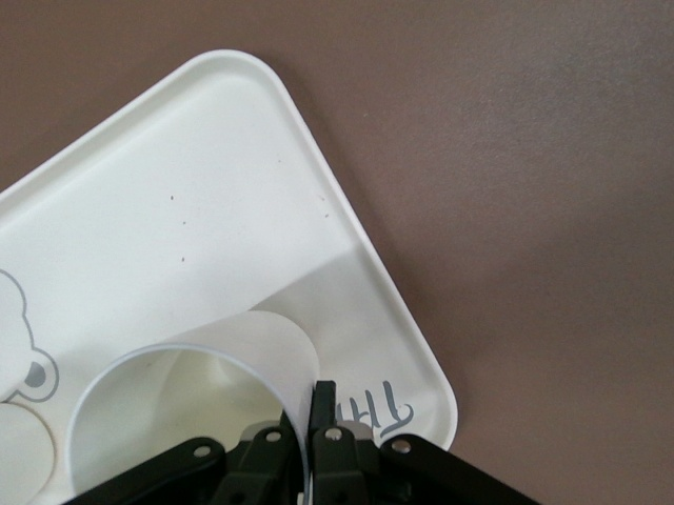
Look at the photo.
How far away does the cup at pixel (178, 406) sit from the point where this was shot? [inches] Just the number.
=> 6.8
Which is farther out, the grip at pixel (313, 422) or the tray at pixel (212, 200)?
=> tray
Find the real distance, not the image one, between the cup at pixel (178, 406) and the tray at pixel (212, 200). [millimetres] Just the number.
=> 96
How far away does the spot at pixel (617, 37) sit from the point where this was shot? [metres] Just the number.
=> 0.173
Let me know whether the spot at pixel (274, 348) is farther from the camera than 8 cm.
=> yes
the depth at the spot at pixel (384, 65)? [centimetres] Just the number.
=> 18.7
